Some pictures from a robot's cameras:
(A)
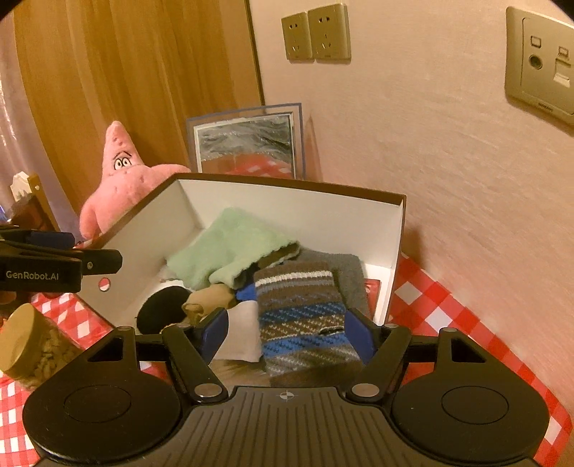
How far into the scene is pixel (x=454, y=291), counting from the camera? 29.7 cm
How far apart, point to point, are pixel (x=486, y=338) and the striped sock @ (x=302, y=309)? 23.1 cm
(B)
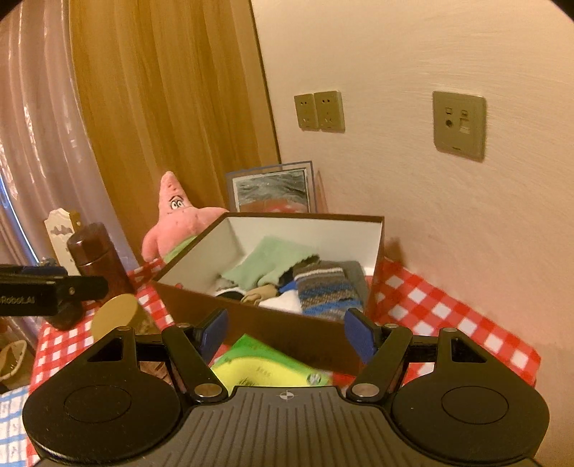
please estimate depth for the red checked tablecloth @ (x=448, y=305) 39.3 cm
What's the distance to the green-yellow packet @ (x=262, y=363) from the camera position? 28.8 cm
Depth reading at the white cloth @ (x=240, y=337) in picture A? 26.6 cm
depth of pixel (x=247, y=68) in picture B 62.3 cm
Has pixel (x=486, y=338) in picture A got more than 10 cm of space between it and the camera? Yes
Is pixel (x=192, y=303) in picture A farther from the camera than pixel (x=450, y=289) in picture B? No
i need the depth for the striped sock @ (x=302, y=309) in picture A 25.9 cm
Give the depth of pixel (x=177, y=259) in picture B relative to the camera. 46.7 cm
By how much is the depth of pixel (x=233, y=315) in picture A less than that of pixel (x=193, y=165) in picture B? 38.5 cm
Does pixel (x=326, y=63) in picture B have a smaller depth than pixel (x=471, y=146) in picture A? No
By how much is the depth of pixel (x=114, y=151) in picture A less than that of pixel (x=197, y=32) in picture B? 9.2 cm
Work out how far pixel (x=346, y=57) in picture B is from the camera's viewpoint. 39.8 cm
